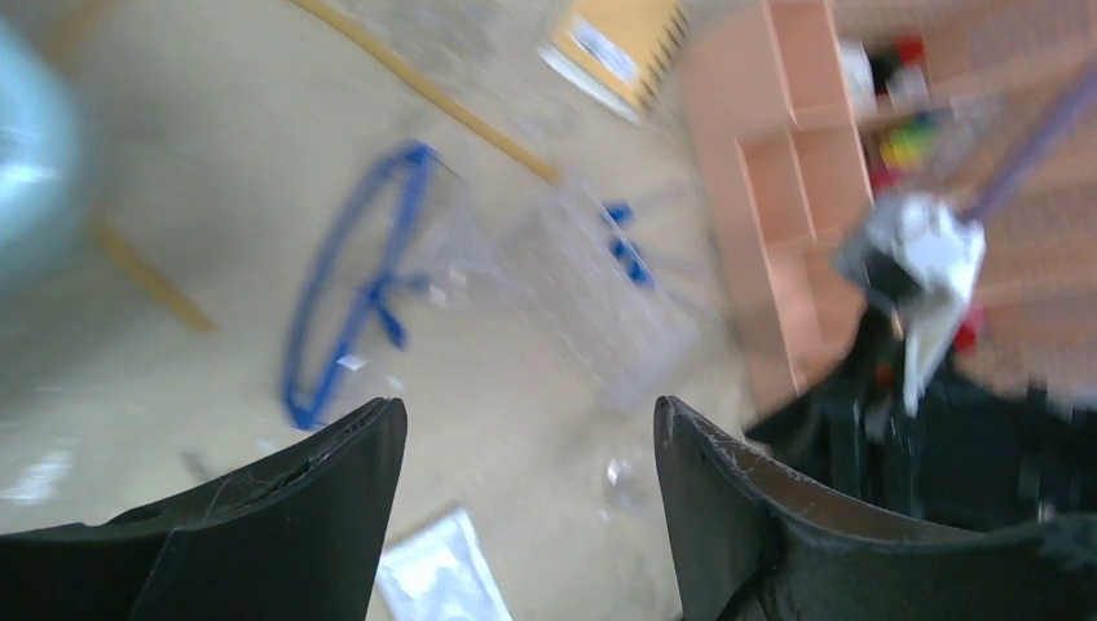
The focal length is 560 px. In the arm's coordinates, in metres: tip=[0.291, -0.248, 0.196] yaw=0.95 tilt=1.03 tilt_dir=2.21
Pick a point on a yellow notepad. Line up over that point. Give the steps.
Yellow notepad: pixel (615, 39)
Going straight down, the gripper lands at: (390, 395)
Gap right in the picture ≈ 0.137 m
Gap up in the picture ≈ 0.243 m
Picture right, in the arm's axes = (cos(yaw), sin(yaw)) = (cos(0.95), sin(0.95)) = (0.582, 0.813)
Picture up, in the arm's axes = (-sin(yaw), cos(yaw)) = (-0.813, 0.582)
Move = gap right × picture right + gap up × picture up = 0.137 × (0.582, 0.813) + 0.243 × (-0.813, 0.582) = (-0.118, 0.253) m
Target = tip + move = (0.291, -0.248) + (-0.118, 0.253) = (0.173, 0.005) m
Length of the move = √((-0.118)² + 0.253²) = 0.279 m
Already lined up (within 0.02 m)? 0.279 ≥ 0.02, so no
